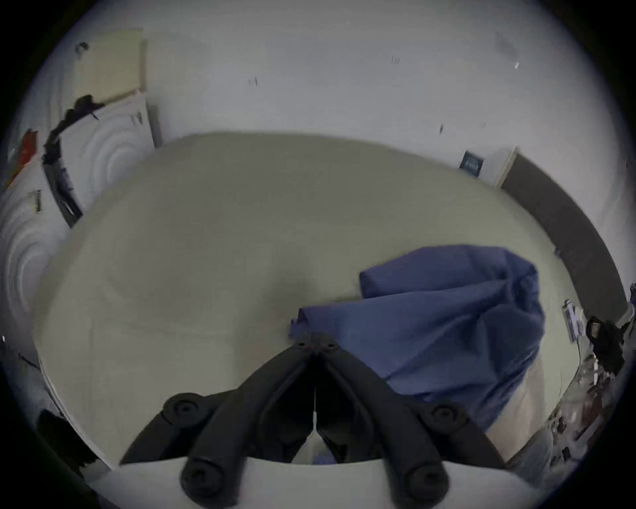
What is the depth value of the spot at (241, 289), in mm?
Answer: 165 mm
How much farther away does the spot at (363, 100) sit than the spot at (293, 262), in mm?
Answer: 452 mm
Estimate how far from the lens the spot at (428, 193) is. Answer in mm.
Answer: 306 mm
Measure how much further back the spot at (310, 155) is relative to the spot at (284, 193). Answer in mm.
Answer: 82 mm
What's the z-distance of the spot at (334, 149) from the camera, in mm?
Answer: 360 mm
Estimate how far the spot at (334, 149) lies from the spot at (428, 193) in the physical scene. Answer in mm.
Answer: 213 mm
